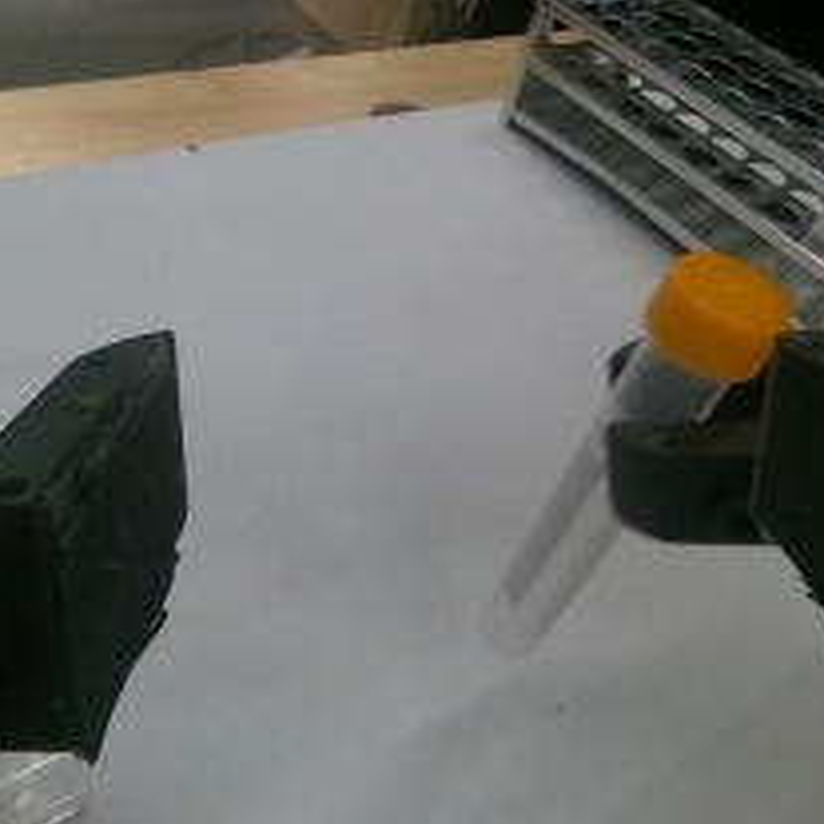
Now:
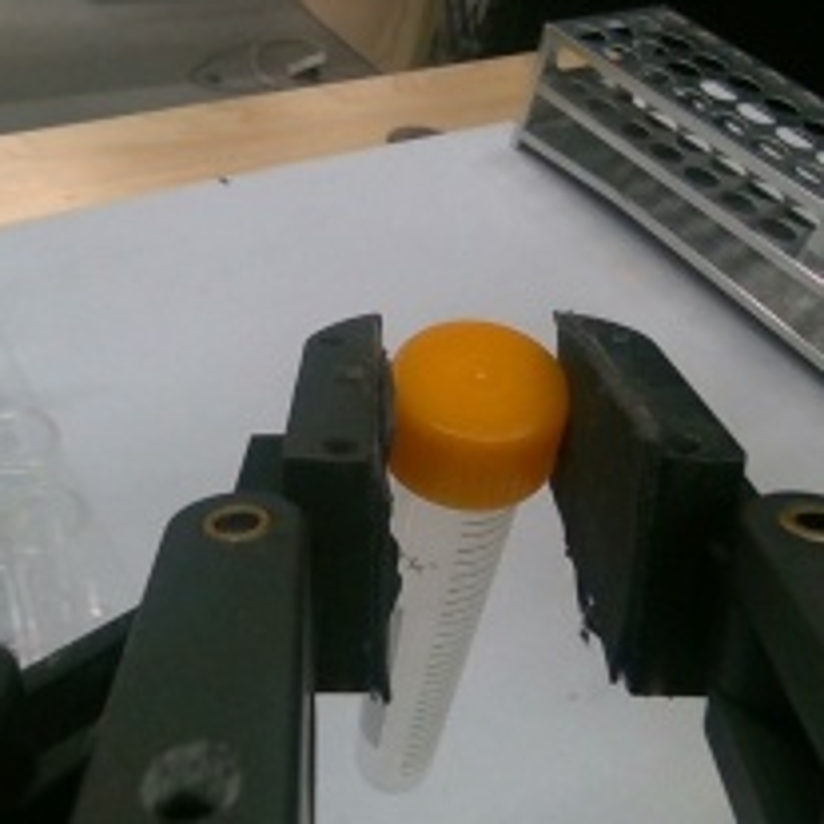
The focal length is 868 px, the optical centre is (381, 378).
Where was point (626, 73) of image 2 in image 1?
[624, 45]
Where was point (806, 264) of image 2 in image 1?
[810, 249]
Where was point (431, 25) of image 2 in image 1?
[420, 22]
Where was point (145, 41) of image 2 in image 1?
[128, 30]
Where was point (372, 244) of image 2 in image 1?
[349, 219]
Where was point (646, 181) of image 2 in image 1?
[643, 161]
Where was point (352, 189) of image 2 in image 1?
[330, 161]
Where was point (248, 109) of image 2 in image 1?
[223, 79]
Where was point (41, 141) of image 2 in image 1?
out of view
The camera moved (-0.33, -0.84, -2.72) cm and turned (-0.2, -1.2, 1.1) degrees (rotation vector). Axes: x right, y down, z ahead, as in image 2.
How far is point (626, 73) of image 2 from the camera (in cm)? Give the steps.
Same point in image 1: (624, 45)
Lens distortion: small
Without the rotation = (624, 45) rotated by (0.2, 1.2, -1.1) degrees = (638, 35)
Disparity in y = 35 − 73 = -38 px
Pixels from centre = 35 − 378 = -343 px
Depth = (focal length × move down − pixels from centre × move ahead) / disparity = (868 × (-0.84) − (-343) × (-2.72)) / (-38) = (-729.12 − 932.96) / (-38) = -1662.08 / (-38) = 43.7 cm
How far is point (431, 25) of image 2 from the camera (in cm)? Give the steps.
Same point in image 1: (420, 22)
Lens distortion: small
Without the rotation = (420, 22) rotated by (0.2, 1.2, -1.1) degrees = (431, 17)
Disparity in y = 17 − 25 = -8 px, too small to triangulate
Depth ≈ 188.2 cm
